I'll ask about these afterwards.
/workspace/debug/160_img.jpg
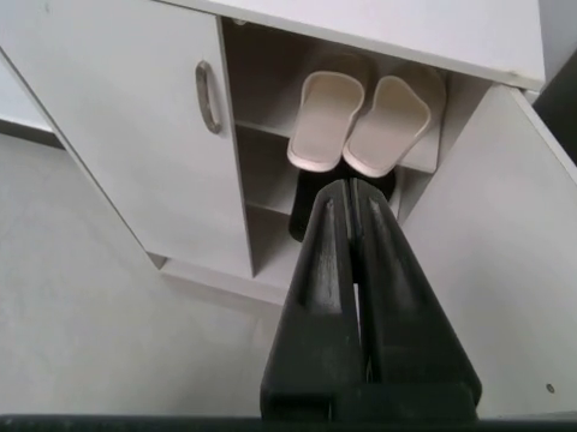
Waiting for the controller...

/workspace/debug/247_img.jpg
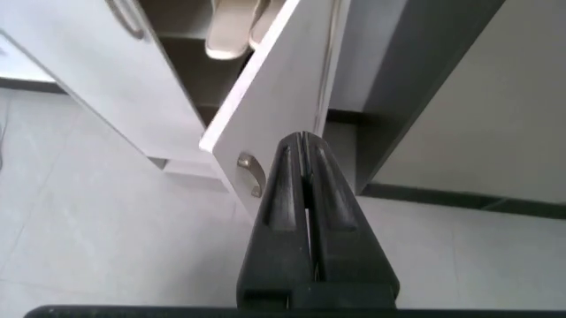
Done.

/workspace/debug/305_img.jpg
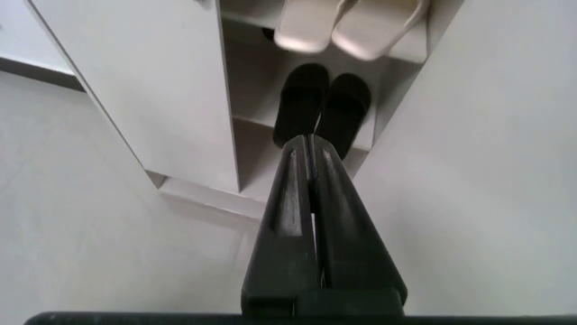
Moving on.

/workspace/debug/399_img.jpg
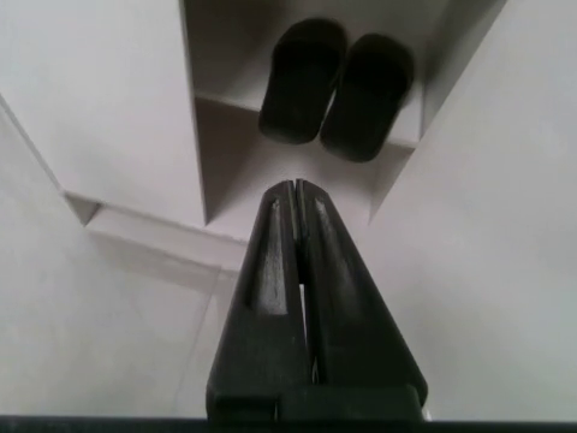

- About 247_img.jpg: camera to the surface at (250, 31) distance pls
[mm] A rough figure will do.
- 500 mm
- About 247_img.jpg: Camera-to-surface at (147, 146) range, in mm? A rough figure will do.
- 908 mm
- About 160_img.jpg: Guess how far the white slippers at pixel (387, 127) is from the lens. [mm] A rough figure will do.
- 536 mm
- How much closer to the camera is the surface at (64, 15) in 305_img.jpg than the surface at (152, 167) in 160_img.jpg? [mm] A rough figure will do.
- 213 mm
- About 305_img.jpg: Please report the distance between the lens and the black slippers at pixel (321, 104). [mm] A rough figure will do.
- 614 mm
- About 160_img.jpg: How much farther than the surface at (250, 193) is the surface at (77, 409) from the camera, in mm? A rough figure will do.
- 133 mm
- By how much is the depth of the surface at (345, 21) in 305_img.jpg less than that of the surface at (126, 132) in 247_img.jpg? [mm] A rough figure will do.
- 429 mm
